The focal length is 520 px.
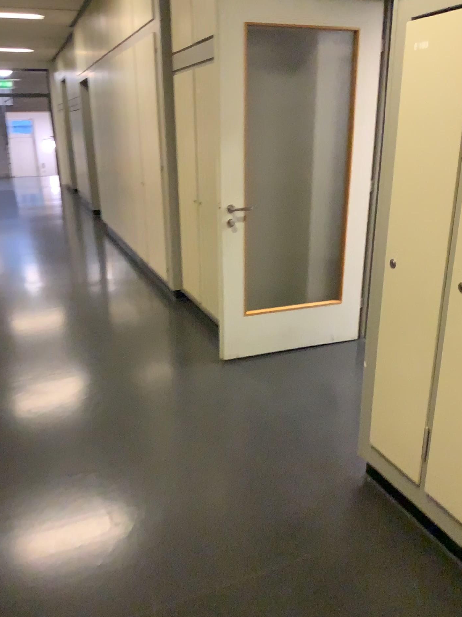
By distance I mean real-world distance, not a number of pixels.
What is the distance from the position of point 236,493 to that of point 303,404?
841 mm

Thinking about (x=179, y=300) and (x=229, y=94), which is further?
(x=179, y=300)

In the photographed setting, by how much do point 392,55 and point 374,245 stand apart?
0.66 m

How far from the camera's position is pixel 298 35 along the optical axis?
3070mm

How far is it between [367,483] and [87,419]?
1.45 metres

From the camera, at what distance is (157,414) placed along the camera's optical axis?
2809 mm

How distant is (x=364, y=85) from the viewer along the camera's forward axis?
3.15 m

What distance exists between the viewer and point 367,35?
304cm

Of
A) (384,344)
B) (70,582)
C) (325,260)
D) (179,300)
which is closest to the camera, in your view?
(70,582)

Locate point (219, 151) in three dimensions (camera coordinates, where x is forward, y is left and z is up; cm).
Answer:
(300, 7, 90)

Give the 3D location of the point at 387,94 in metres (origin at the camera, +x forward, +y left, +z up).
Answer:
(1.81, -0.54, 0.74)

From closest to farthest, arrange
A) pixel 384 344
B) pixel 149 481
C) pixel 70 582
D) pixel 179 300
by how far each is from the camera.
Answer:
pixel 70 582 < pixel 384 344 < pixel 149 481 < pixel 179 300

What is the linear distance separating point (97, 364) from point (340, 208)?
6.15 feet

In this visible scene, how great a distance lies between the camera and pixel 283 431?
264 cm

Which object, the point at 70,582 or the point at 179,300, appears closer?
the point at 70,582

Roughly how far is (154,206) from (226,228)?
164 centimetres

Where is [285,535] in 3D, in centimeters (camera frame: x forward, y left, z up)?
(197, -21, -85)

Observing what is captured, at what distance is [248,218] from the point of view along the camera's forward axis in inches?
139

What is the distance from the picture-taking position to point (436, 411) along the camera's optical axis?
5.83ft

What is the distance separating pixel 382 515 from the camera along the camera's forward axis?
2.07m

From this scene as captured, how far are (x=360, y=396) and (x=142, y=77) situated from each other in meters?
3.62

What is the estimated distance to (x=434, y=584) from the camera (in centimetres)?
175
